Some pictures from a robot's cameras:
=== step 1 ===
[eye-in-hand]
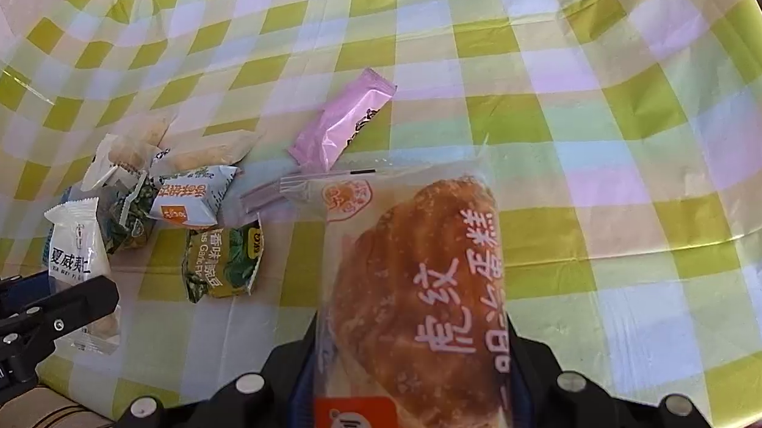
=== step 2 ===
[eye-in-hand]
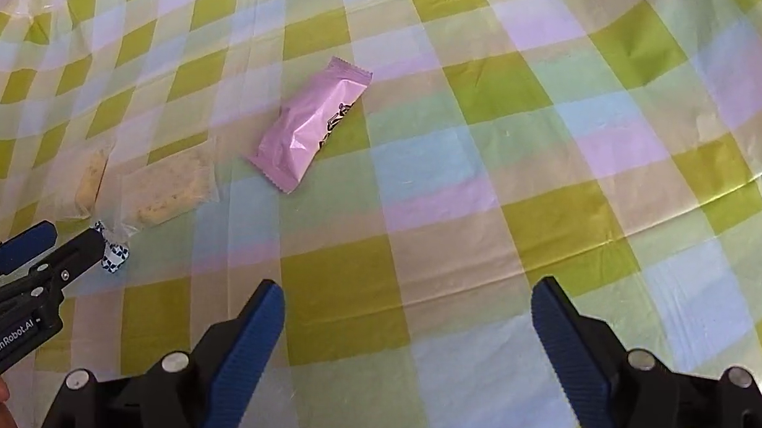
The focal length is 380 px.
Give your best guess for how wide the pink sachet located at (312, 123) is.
About 3.1 centimetres across.

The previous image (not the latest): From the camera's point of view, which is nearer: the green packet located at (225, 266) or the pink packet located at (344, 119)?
Should be the green packet.

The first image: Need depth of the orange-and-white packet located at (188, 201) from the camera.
20.6 centimetres from the camera.

